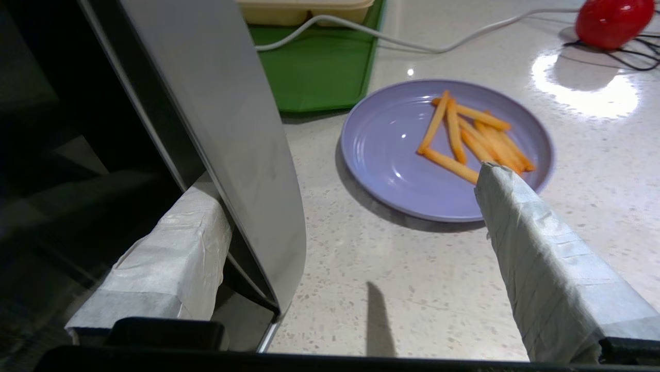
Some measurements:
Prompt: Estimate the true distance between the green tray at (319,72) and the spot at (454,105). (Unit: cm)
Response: 18.7 cm

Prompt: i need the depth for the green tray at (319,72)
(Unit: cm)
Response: I'd say 45.1 cm.

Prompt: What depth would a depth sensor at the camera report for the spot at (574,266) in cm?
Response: It's roughly 7.8 cm from the lens.

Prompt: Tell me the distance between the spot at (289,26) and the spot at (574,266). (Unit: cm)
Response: Just about 56.1 cm.

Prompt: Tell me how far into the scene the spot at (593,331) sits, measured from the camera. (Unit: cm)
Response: Close to 6.6 cm.

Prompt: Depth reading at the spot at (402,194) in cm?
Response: The depth is 29.5 cm.

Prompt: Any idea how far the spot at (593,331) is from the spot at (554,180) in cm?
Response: roughly 29.0 cm

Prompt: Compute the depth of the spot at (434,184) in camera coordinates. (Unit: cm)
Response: 30.6 cm from the camera.

